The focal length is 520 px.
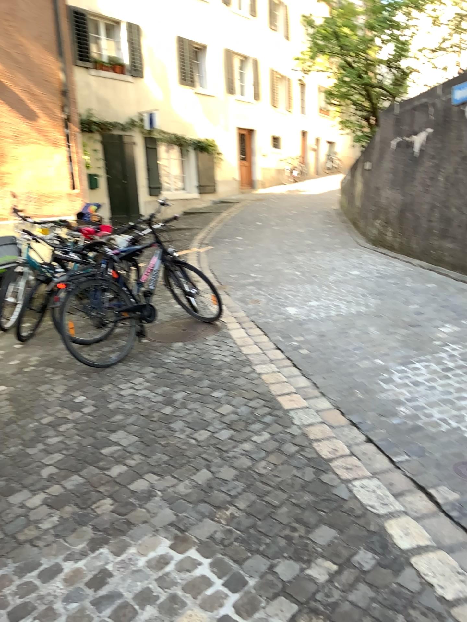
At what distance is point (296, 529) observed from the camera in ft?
6.64

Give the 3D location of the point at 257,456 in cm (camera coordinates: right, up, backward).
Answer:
(12, -73, -256)

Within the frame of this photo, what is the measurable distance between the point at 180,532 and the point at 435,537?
0.99 metres

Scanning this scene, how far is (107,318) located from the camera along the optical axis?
13.6ft

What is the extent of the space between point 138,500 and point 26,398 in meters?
1.70

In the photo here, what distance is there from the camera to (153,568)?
1916 mm

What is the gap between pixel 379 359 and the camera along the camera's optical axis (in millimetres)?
3777

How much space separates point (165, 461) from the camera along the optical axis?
262 centimetres

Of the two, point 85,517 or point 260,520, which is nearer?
point 260,520

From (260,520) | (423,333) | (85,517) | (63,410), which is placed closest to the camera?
(260,520)

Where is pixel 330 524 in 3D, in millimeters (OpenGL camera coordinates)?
(377, -845, -2029)

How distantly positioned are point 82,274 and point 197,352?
111 cm

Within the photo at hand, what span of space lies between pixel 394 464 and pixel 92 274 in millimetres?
2736

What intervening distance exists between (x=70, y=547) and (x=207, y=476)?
2.17ft

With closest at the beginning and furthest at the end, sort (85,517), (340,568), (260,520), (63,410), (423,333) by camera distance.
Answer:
(340,568) → (260,520) → (85,517) → (63,410) → (423,333)

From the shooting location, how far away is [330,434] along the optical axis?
2715 millimetres

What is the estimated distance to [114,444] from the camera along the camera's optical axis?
285cm

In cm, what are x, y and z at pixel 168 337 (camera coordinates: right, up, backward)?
(-59, -25, -461)

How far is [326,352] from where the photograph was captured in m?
3.99

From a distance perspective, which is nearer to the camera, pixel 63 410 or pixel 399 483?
pixel 399 483

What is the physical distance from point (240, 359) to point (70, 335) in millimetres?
1309

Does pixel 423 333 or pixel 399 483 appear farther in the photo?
pixel 423 333

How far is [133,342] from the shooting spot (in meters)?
4.48
